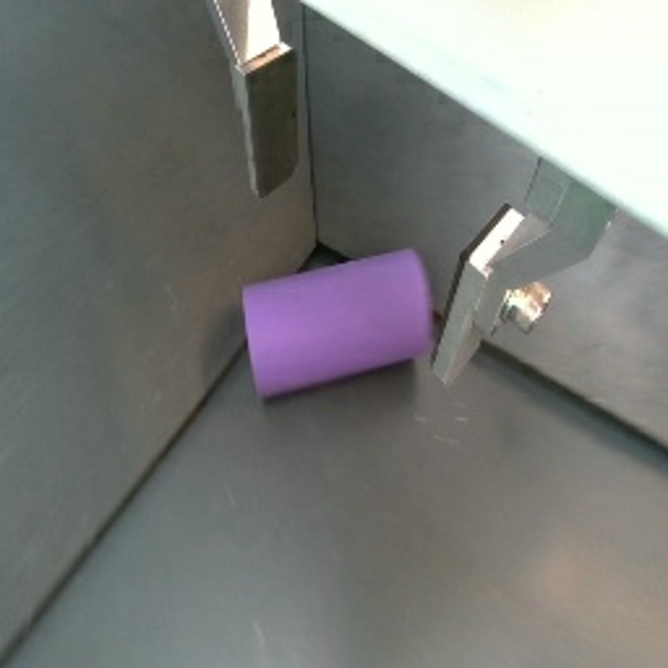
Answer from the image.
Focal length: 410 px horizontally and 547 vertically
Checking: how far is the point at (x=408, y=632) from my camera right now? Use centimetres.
It's roughly 18.7 cm from the lens.
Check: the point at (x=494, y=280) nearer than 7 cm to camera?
No.
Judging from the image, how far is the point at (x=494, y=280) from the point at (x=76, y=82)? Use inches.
Around 8.6 in.
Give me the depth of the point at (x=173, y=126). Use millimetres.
Depth: 238 mm.
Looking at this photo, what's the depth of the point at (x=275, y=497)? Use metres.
That's 0.219 m.
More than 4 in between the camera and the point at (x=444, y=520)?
Yes.
